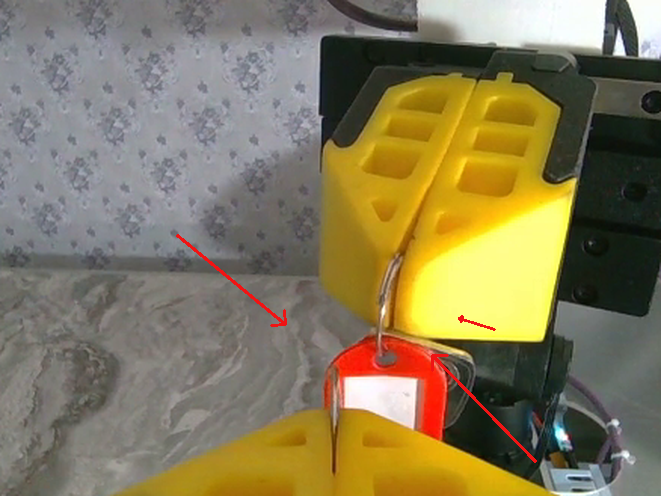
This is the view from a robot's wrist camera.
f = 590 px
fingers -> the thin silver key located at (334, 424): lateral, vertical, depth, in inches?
0.0 inches right, 0.4 inches up, 0.2 inches back.

